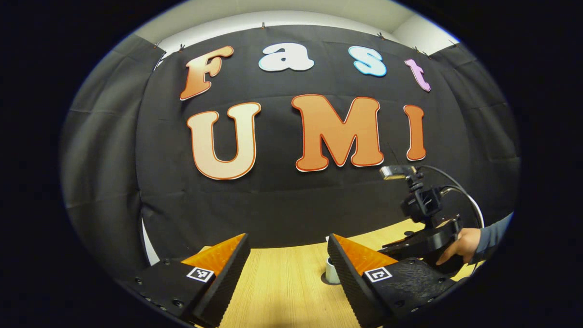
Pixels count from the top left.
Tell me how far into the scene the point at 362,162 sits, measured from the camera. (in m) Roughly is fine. 0.57 m
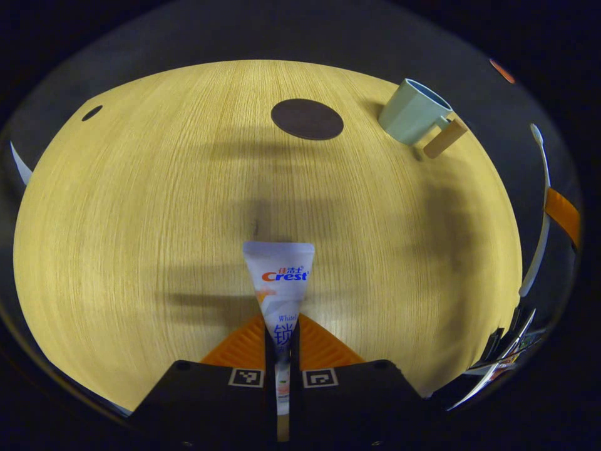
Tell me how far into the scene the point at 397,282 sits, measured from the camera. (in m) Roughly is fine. 0.20 m
